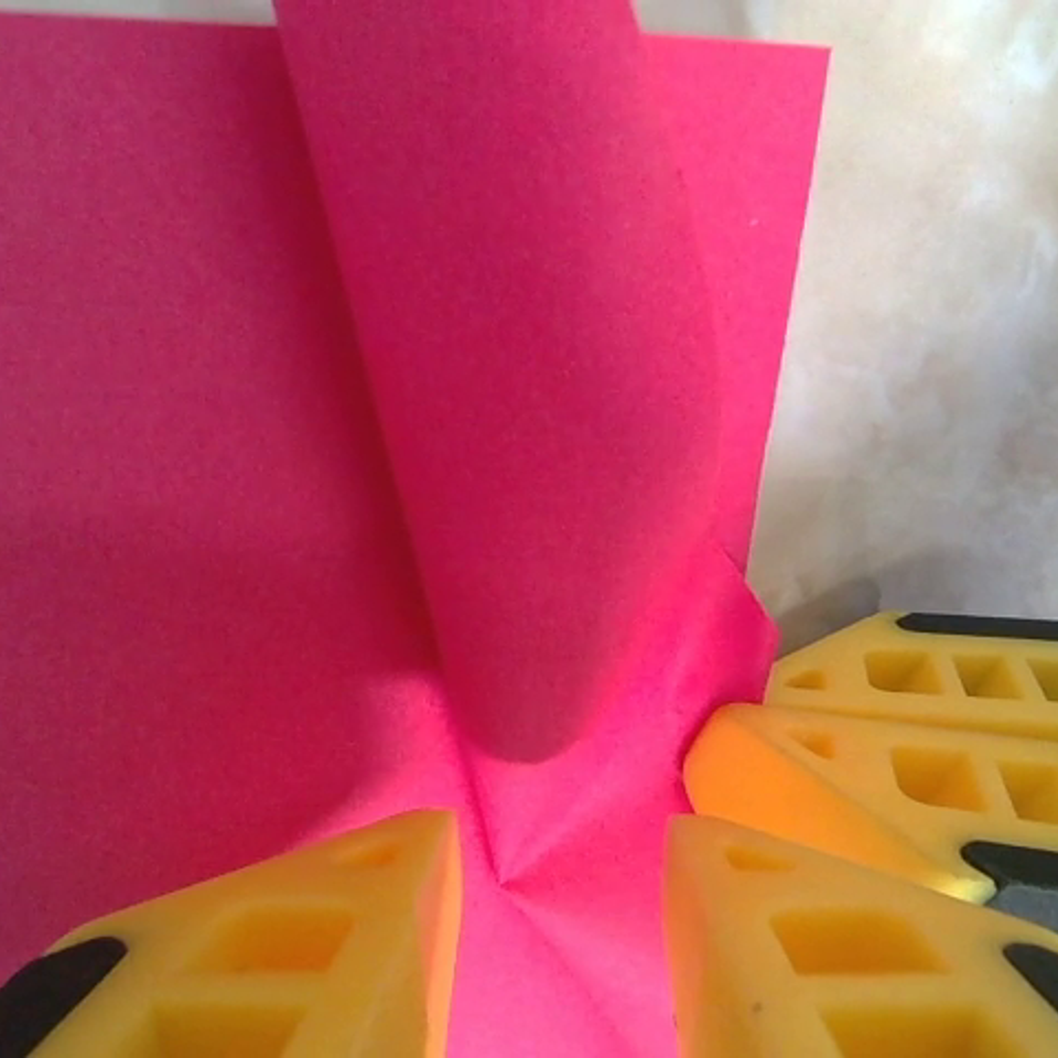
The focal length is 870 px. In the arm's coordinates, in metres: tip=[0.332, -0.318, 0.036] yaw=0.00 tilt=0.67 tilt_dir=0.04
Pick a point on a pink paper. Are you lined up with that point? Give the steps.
Pink paper: at (285, 527)
Spot straight below the gripper: (481, 774)
Offset right in the picture ≈ -0.018 m
Offset up in the picture ≈ 0.036 m
Picture right, in the arm's axes = (cos(yaw), sin(yaw)) = (cos(0.00), sin(0.00)) = (1.000, 0.000)
Picture up, in the arm's axes = (-sin(yaw), cos(yaw)) = (0.000, 1.000)
Move = offset right × picture right + offset up × picture up = -0.018 × (1.000, 0.000) + 0.036 × (0.000, 1.000) = (-0.018, 0.036) m
Goal = tip + move = (0.332, -0.318) + (-0.018, 0.036) = (0.314, -0.282) m
Distance to move = √((-0.018)² + 0.036²) = 0.040 m
Lined up (within 0.02 m)? 0.040 ≥ 0.02, so no
